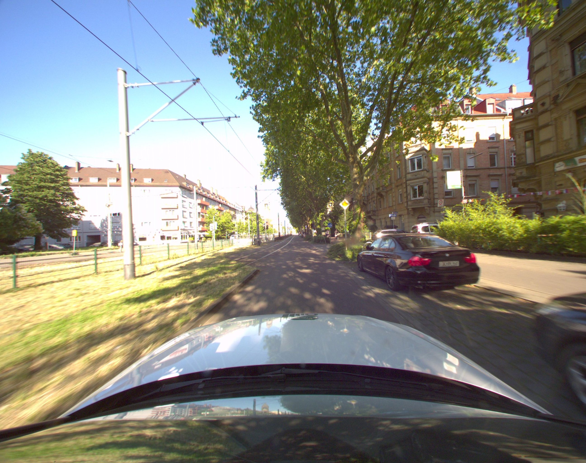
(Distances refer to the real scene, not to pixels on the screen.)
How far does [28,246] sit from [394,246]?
80.0 metres

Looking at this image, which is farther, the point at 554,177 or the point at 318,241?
the point at 318,241

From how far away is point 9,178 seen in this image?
169 ft

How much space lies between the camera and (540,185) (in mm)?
13871

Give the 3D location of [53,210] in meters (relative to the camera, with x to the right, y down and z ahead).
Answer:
(-39.50, -3.19, 35.54)

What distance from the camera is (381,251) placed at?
626 centimetres

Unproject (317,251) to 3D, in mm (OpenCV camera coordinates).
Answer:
(1775, 1801, 18876)

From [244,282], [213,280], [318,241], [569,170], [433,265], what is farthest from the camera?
[318,241]

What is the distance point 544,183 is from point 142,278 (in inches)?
873

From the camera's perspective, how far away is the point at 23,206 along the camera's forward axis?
33697 mm

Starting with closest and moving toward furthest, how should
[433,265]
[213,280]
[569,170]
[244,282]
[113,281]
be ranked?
[433,265]
[244,282]
[213,280]
[113,281]
[569,170]

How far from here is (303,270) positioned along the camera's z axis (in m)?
9.04

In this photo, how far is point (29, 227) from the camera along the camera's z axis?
89.2ft

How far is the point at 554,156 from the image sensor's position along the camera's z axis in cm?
1272

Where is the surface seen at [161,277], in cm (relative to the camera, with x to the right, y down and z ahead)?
(-521, 181, 841)

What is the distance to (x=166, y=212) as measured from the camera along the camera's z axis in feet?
191

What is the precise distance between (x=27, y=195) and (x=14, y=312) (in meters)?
45.4

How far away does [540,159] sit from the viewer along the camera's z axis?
529 inches

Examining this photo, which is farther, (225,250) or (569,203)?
(225,250)

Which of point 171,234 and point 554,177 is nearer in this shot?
point 554,177

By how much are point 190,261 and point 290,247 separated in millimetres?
12720

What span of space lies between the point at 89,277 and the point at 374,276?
11335 mm

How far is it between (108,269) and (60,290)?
5.54 metres
